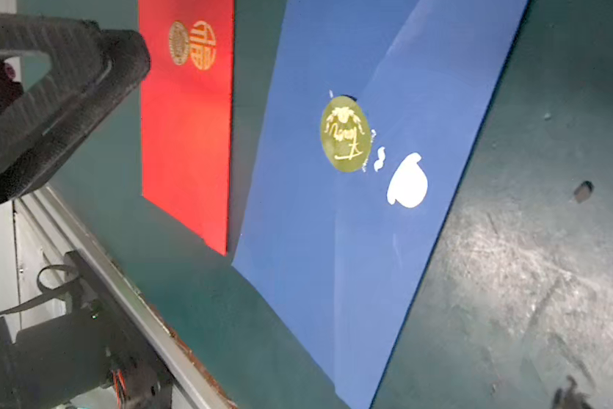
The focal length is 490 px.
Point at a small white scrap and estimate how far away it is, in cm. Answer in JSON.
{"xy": [407, 181], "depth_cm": 18.9}
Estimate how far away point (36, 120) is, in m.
0.134
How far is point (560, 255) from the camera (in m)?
0.152
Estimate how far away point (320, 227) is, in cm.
22.6
